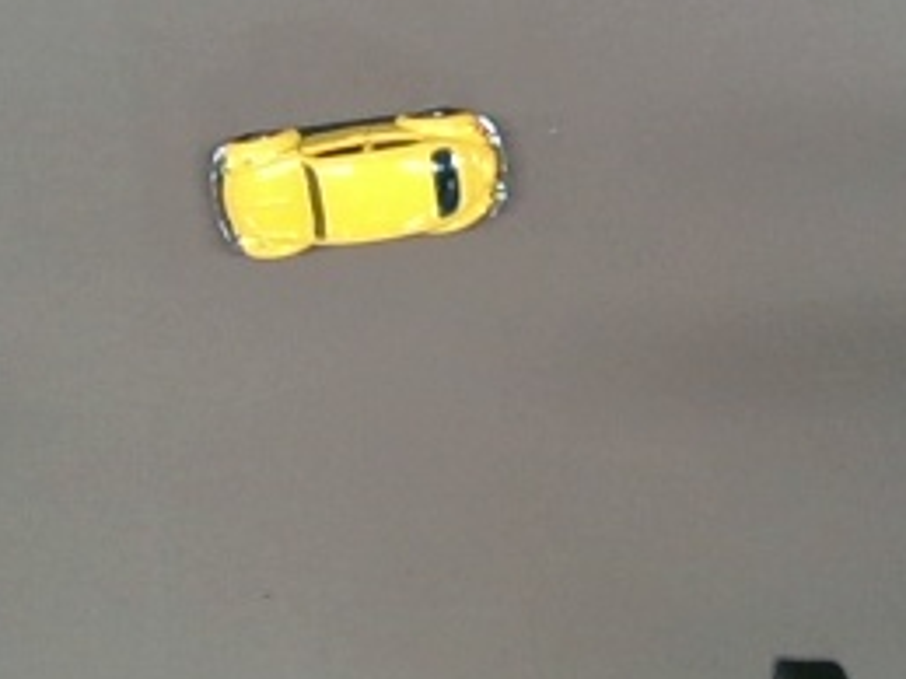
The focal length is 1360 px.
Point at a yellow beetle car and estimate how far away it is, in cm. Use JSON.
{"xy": [414, 173], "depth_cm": 50.3}
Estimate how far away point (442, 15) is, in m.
0.52
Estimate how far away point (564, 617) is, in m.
0.59
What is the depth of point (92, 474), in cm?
56.5
